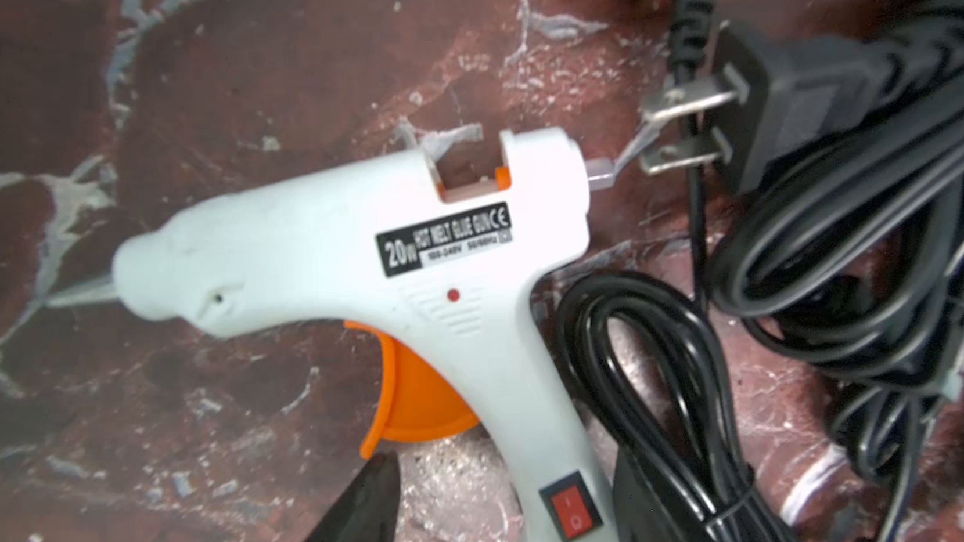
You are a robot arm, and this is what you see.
Input: Whether the white glue gun is to the gripper's right. Answer yes or no.
Output: No.
Input: In the wrist-mounted camera's picture, how far above or below the tool's aim does the white glue gun appear?
Output: 51 mm up.
Input: Give the along-axis distance from the fingertip plane to the white glue gun.
Output: Approximately 13 mm.
